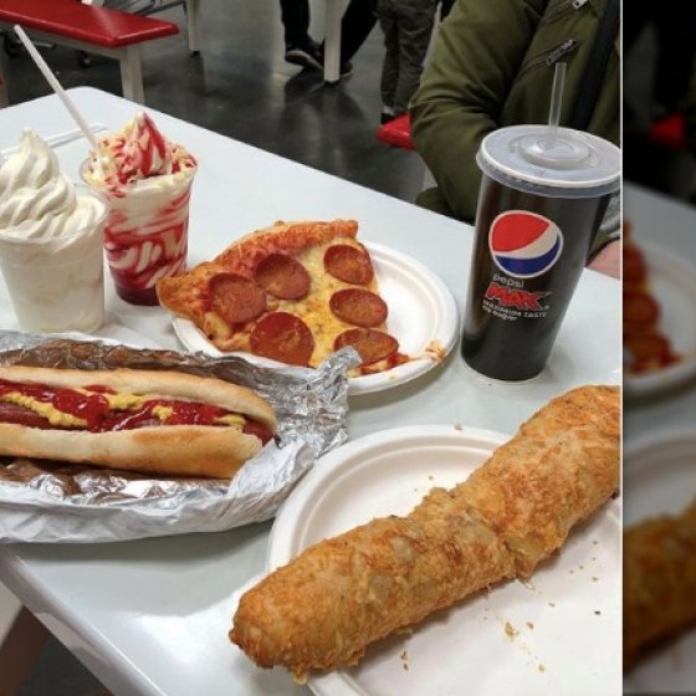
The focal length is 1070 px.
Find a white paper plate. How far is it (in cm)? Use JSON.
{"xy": [403, 323], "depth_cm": 75.6}
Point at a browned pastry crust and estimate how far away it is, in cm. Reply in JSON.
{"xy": [439, 543], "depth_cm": 53.9}
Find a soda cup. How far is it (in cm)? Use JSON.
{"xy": [532, 242], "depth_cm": 59.9}
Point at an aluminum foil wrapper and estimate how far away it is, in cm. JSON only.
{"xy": [118, 491], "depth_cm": 58.0}
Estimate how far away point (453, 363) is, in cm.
71.9
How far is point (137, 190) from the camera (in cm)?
71.1
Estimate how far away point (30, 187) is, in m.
0.67
